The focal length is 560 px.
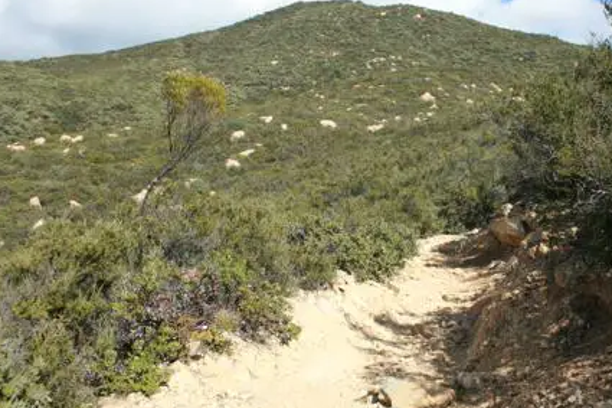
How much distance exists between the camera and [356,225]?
11.2m

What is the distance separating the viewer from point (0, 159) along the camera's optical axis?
26.0 m

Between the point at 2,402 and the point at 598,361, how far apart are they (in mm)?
4769

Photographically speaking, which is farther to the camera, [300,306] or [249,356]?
[300,306]

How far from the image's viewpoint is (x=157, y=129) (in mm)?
30802

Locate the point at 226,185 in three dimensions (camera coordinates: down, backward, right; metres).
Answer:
(-0.70, -20.89, -2.87)

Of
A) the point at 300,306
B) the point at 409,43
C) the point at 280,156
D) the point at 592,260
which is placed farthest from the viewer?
the point at 409,43

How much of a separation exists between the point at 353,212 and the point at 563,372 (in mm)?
8117

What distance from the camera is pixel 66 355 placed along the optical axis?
5409mm

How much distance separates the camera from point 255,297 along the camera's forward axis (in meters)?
7.25

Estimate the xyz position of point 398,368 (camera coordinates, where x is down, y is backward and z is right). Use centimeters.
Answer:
(199, -681, 112)

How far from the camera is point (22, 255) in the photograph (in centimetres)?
672

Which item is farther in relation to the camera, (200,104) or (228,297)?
(200,104)

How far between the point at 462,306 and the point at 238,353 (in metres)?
3.90

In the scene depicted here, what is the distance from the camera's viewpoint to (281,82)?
40.0 meters

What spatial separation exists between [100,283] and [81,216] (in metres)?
12.0

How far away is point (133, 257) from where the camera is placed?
23.8 feet

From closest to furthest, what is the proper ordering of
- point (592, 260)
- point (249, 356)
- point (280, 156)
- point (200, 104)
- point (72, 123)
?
point (592, 260) < point (249, 356) < point (200, 104) < point (280, 156) < point (72, 123)

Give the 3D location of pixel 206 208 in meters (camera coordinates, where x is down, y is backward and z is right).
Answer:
(0.06, -8.88, -1.53)

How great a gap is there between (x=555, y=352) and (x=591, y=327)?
0.46 meters

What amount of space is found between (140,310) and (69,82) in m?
38.2

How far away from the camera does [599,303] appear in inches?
229

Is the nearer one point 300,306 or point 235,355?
point 235,355
